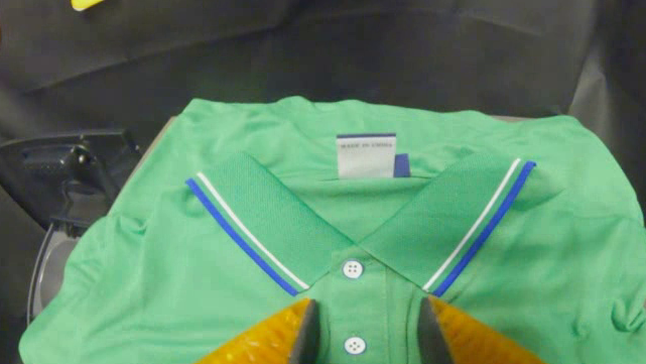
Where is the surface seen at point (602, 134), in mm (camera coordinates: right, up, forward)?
(500, 102, 420)

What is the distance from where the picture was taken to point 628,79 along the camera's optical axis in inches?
12.51

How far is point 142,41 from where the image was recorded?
1.679ft

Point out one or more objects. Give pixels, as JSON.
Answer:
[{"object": "folded green knit polo shirt", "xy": [364, 248]}]

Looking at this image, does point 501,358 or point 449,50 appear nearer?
point 501,358

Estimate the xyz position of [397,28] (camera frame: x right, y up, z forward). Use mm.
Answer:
(123, 314, 507)

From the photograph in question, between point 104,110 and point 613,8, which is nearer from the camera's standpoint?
point 613,8

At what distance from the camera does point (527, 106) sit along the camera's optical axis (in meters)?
0.539

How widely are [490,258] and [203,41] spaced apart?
24.01 inches

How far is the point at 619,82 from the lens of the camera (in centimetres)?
34.2

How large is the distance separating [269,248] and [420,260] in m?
0.065

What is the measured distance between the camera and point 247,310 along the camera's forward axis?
12.8cm

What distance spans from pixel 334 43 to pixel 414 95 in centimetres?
20.2

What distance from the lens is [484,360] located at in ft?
0.243

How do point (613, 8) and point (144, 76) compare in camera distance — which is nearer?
point (613, 8)

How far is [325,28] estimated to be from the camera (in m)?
0.517

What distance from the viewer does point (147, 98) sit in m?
0.626

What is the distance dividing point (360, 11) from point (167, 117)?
487mm
